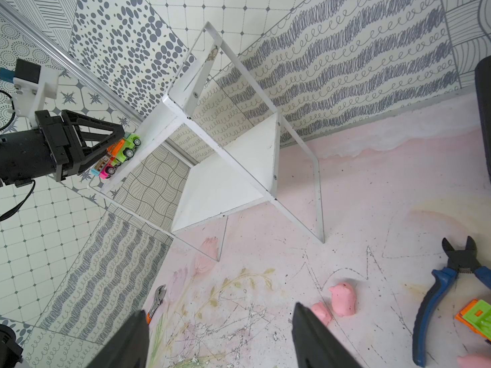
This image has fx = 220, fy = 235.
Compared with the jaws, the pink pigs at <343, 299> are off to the right.
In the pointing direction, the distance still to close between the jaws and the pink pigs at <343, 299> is 166 mm.
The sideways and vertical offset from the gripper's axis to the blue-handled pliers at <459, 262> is 283 mm right and 98 mm down.
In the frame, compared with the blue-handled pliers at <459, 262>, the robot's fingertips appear lower.
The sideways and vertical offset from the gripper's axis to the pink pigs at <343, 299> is 180 mm right and 186 mm down.
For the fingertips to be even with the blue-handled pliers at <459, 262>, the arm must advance 142 mm.
